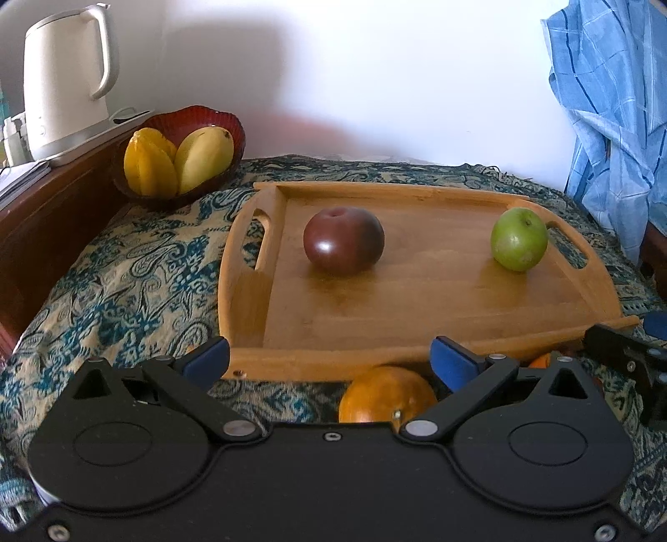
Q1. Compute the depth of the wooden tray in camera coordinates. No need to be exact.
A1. about 22 cm

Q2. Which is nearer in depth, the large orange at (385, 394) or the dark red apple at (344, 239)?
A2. the large orange

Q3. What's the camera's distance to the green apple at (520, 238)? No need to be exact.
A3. about 24 cm

